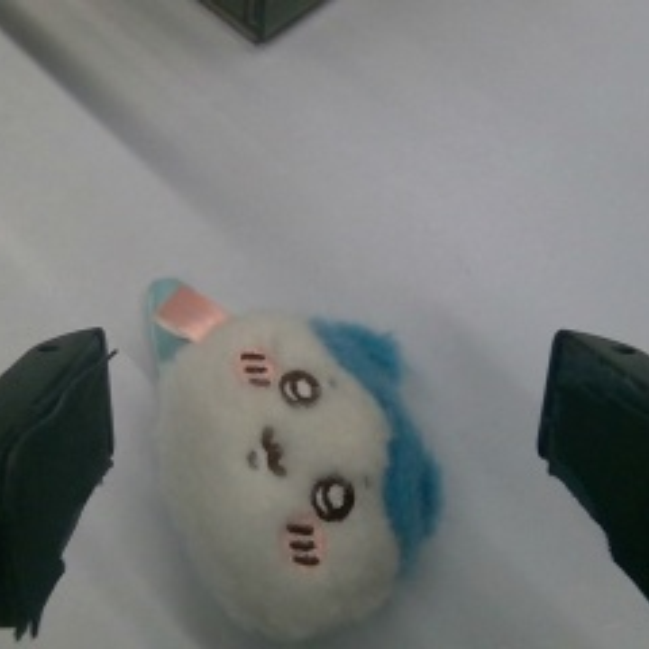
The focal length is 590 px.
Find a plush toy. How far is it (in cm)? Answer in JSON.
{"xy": [301, 477], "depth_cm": 10.4}
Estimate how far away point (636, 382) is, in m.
0.075
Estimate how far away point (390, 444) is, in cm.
11.2
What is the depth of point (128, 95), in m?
0.179
